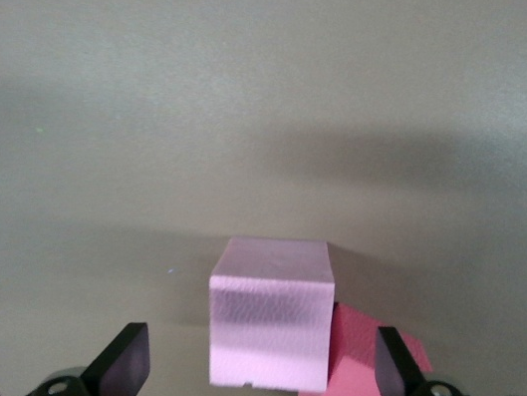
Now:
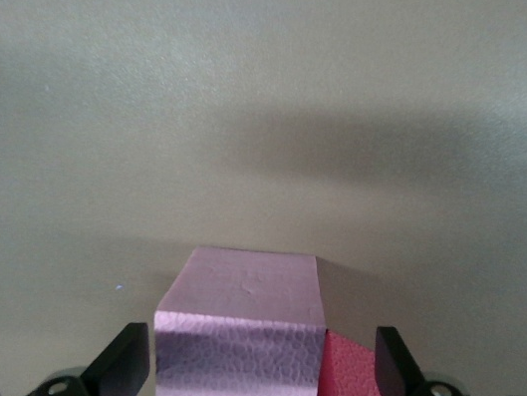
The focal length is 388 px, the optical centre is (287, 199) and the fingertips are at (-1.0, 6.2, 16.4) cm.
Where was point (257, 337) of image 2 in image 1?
[284, 293]
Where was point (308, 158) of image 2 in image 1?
[319, 164]
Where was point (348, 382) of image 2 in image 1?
[354, 337]
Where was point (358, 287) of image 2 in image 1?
[363, 267]
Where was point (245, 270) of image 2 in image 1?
[272, 251]
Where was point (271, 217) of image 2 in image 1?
[291, 212]
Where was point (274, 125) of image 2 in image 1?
[291, 139]
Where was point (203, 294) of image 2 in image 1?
[243, 266]
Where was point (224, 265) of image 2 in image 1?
[256, 248]
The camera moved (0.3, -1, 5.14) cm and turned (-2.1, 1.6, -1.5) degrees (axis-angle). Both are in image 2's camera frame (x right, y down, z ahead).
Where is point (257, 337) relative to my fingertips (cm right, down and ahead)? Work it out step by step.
Match in image 1: (284, 293)
Lens distortion: small
Without the rotation = (284, 293) rotated by (2.1, -1.6, 1.5) degrees = (271, 278)
Parallax in y = 278 - 337 = -59 px
Pixels from centre = 278 - 199 = 79 px
Depth = (focal length × move down - pixels from centre × move ahead) / parallax = (388 × (-1) - 79 × 5.14) / (-59) = (-388 - 406.06) / (-59) = -794.06 / (-59) = 13.5 cm
Right of the camera = (x - centre x) × depth / focal length = (257 - 287) × 13.5 / 388 = -1.0 cm
Down from the camera = (y - centre y) × depth / focal length = (337 - 199) × 13.5 / 388 = 4.8 cm
Offset = (right, down, depth) - fingertips = (-1.0, 4.8, 13.5) - (-1.0, 6.2, 16.4) = (0.0, -1.4, -2.9) cm
Between the fingers? maybe
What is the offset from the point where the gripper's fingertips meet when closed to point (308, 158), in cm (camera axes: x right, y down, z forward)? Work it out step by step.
Match in image 1: (319, 164)
Lens distortion: small
Without the rotation = (319, 164) rotated by (2.1, -1.6, 1.5) degrees = (309, 150)
Parallax in y = 150 - 158 = -8 px, too small to triangulate
Depth ≈ 18.2 cm
Right of the camera = (x - centre x) × depth / focal length = (308 - 287) × 18.2 / 388 = 1.0 cm
Down from the camera = (y - centre y) × depth / focal length = (158 - 199) × 18.2 / 388 = -1.9 cm
Offset = (right, down, depth) - fingertips = (1.0, -1.9, 18.2) - (-1.0, 6.2, 16.4) = (2.0, -8.1, 1.8) cm
Between the fingers? no
